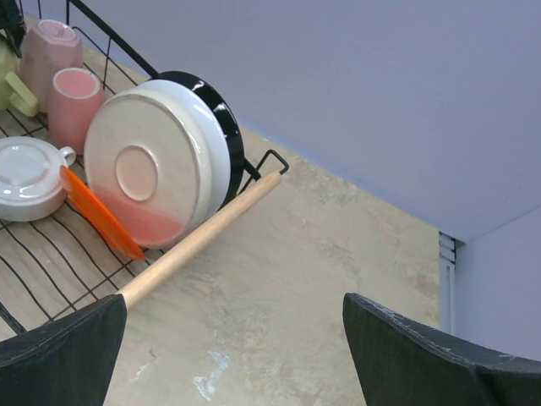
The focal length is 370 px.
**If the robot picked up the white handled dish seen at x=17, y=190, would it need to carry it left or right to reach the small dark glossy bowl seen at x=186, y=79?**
right

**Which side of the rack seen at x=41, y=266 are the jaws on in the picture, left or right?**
right

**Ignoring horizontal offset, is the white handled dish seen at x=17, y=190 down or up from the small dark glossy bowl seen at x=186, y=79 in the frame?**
down

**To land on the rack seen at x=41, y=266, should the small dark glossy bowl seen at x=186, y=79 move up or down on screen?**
down

